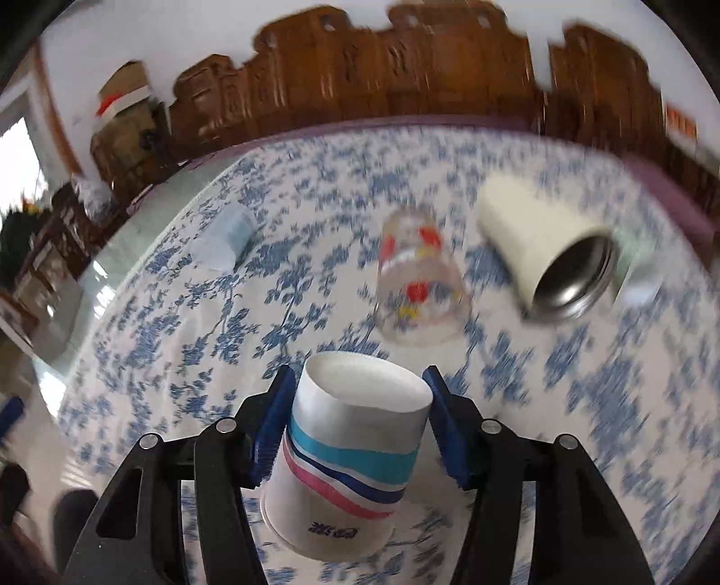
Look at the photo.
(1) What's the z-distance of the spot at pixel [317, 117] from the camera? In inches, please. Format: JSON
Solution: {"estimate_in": 44.2}
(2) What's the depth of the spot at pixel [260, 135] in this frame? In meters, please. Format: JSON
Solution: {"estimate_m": 1.250}
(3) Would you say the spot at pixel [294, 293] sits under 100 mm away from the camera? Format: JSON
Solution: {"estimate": false}
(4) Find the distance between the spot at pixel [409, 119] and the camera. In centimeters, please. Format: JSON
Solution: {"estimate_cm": 96.8}
